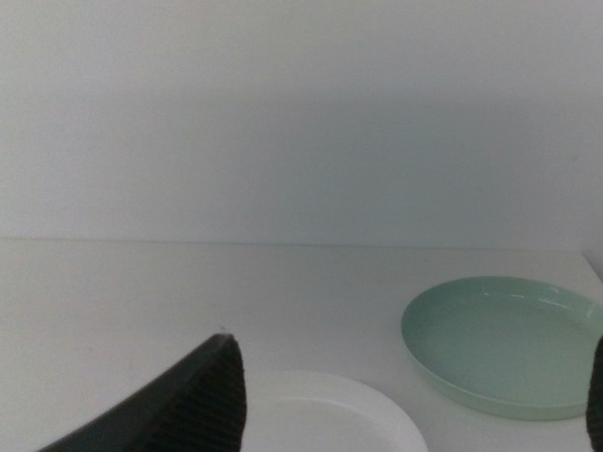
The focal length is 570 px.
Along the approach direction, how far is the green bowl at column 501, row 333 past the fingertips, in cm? 33.6
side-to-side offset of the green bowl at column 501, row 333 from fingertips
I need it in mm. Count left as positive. -94
